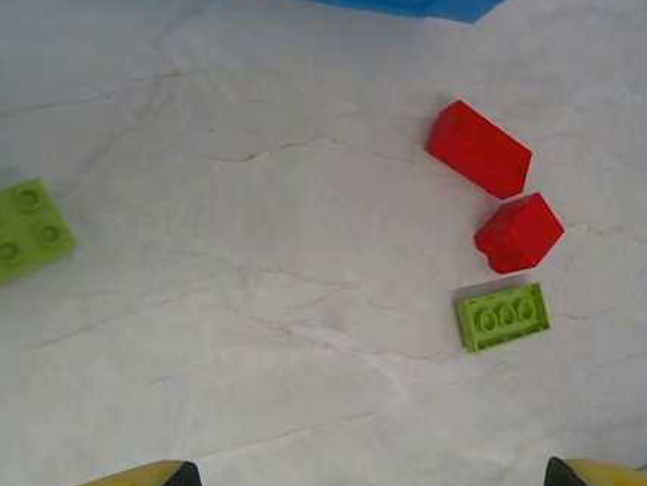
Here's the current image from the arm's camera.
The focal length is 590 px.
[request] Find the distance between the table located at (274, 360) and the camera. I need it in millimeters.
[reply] Approximately 293 mm
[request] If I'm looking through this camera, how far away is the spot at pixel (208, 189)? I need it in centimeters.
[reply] Approximately 29.7 cm
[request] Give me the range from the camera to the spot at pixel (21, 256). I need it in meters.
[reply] Approximately 0.238 m
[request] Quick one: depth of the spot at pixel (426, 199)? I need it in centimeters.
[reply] Approximately 35.5 cm
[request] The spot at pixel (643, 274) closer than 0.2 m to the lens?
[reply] No
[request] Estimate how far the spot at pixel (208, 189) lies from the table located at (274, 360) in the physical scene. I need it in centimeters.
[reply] Approximately 9.1 cm
